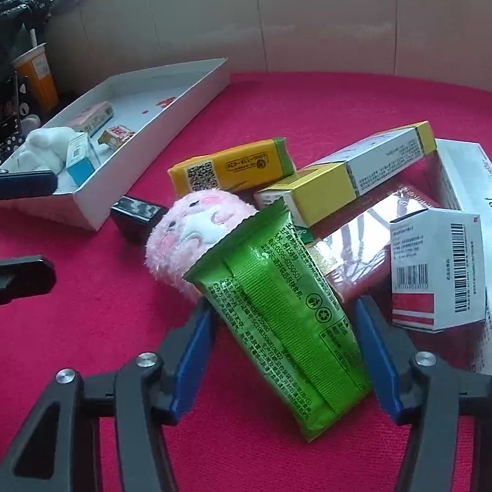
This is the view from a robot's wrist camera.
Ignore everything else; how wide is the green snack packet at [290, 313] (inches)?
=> 1.6 in
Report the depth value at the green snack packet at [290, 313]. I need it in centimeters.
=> 10.4 cm.
